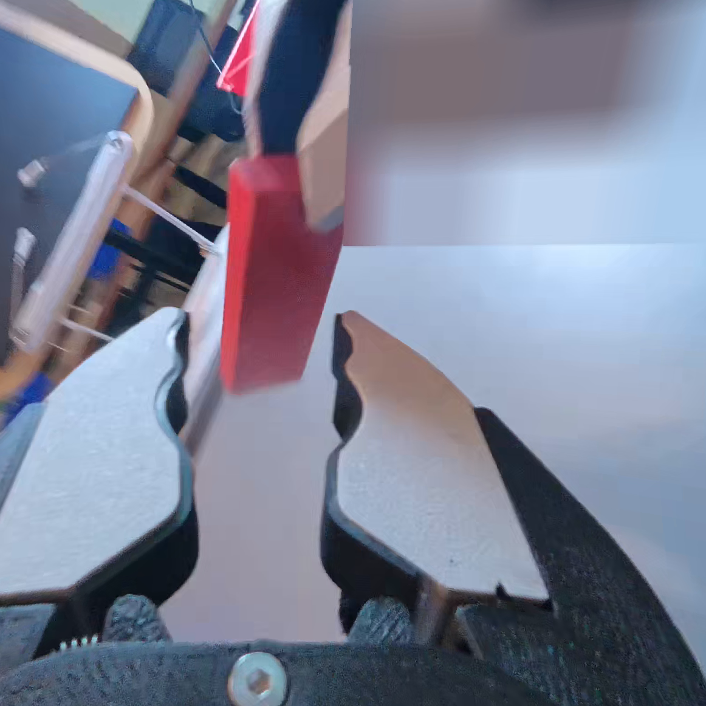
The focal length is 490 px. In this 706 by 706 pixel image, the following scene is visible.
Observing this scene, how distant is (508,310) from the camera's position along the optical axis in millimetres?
221

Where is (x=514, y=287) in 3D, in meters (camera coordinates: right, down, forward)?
(0.064, -0.028, 0.223)

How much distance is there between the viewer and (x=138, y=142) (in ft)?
1.378

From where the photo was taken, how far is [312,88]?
11.7 cm

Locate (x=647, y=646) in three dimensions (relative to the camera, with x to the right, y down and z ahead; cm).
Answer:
(3.3, 3.4, 6.5)

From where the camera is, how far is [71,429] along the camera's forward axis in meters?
0.078

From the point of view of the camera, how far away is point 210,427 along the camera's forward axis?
1.303ft

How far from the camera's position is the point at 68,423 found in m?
0.080

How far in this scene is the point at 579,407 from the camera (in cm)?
18.2

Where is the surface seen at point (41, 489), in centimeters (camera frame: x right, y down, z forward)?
(-4.8, 2.1, 6.8)

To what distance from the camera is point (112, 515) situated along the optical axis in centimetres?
6.6

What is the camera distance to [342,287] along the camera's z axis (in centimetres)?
33.0

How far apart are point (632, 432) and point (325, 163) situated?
0.126 m

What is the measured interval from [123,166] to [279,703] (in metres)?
0.461
